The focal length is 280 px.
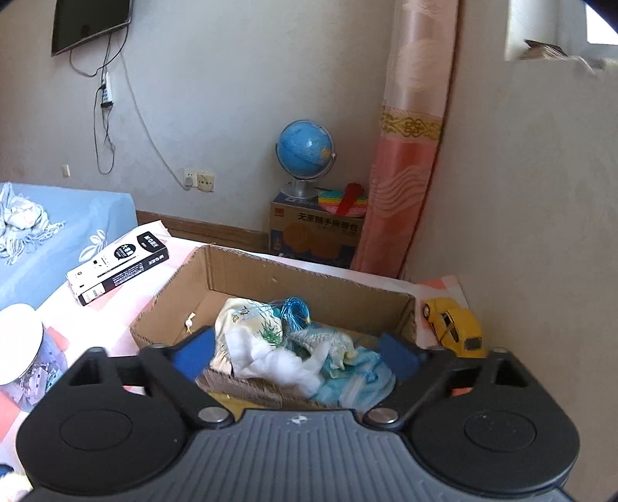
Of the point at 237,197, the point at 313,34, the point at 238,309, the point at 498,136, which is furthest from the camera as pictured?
the point at 237,197

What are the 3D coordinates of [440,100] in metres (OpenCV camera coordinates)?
(0.342, -0.394, 0.550)

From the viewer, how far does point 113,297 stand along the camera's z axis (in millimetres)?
323

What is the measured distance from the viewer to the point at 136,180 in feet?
4.383

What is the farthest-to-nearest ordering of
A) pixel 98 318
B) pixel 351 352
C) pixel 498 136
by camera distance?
pixel 498 136 > pixel 98 318 > pixel 351 352

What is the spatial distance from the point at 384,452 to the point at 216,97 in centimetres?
128.3

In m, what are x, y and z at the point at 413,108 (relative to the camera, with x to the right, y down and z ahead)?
(0.270, -0.367, 0.569)

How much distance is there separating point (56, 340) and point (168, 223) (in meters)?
1.302

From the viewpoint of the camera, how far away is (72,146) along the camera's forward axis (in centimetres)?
126.1

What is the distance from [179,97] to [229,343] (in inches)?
48.92

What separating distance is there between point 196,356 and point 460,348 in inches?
10.75

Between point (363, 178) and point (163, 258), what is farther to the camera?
point (363, 178)

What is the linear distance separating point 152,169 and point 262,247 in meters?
0.708

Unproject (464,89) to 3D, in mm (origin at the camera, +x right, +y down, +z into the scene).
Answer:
(356, -379, 459)

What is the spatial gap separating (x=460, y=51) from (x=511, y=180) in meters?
0.444

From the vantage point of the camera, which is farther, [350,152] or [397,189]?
[350,152]

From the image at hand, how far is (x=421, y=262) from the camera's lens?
2.173ft

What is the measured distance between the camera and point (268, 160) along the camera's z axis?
115.1 centimetres

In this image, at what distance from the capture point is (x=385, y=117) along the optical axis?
0.630 metres

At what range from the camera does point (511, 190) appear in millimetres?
286

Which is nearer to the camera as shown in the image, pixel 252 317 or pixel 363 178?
pixel 252 317

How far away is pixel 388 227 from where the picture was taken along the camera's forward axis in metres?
0.758

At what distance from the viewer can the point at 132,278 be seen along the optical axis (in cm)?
35.5
